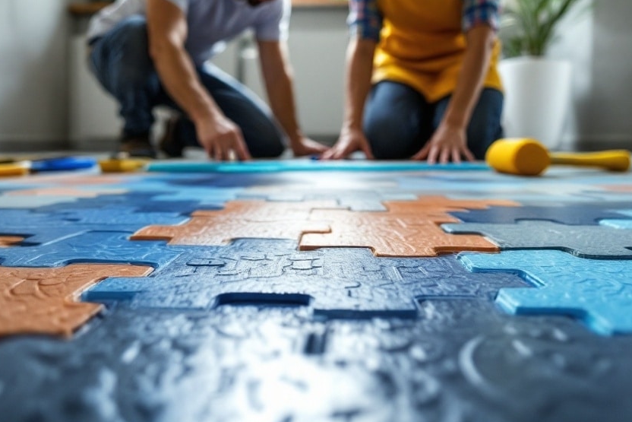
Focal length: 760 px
1. I'm curious how long the yellow rubber mallet is.
The longest side of the yellow rubber mallet is approximately 0.9 feet.
2. How much is the distance from the blue jeans near (x=150, y=92) to the white ceramic planter near (x=535, y=98)?
Measured point to point, the blue jeans near (x=150, y=92) and the white ceramic planter near (x=535, y=98) are 4.2 feet apart.
3. Hey, how wide's the white ceramic planter?
Side to side, the width of the white ceramic planter is about 0.7 feet.
4. What's the camera's distance to the orange puzzle tile near (x=401, y=229)?
Looking through the camera, the orange puzzle tile near (x=401, y=229) is about 2.8 feet away.
5. If you measured straight from the orange puzzle tile near (x=401, y=229) to the yellow rubber mallet near (x=543, y=159) with a ruler, what would you get?
As the crow flies, the orange puzzle tile near (x=401, y=229) to the yellow rubber mallet near (x=543, y=159) is 2.1 feet.
